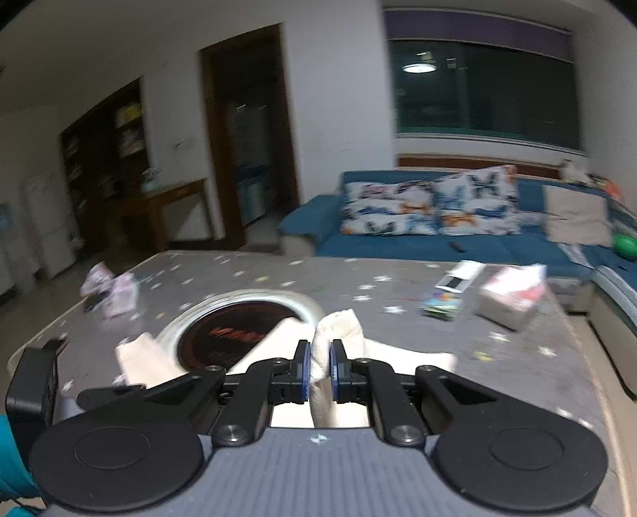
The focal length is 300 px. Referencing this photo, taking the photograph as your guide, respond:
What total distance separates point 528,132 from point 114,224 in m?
4.575

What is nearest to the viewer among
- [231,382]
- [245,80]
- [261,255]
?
[231,382]

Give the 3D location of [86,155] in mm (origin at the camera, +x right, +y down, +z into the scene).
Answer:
(-3272, -1695, 2970)

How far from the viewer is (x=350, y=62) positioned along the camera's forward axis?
1.787 m

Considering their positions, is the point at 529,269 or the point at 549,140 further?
the point at 549,140

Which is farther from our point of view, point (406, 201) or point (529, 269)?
point (406, 201)

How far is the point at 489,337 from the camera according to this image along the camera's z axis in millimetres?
402

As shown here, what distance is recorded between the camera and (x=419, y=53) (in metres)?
2.087

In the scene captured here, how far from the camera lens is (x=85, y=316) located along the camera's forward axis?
1.894 ft

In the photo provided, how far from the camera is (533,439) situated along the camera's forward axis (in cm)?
4.3

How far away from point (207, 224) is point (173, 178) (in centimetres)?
61.2

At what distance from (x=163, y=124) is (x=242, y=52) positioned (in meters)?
1.063

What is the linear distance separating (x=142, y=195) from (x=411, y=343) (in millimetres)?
2604

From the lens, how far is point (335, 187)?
2259mm

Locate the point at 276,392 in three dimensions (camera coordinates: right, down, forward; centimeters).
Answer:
(-1.4, 3.8, 9.1)

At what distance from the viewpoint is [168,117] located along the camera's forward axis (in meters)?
2.361

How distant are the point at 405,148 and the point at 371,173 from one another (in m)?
0.583

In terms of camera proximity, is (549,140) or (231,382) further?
(549,140)

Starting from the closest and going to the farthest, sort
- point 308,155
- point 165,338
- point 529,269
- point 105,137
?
point 529,269, point 165,338, point 308,155, point 105,137

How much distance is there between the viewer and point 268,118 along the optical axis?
3685mm

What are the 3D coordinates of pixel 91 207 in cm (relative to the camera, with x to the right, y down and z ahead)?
(-329.9, -98.9, 328.7)

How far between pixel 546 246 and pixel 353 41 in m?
1.974

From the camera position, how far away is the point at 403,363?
1.221 feet
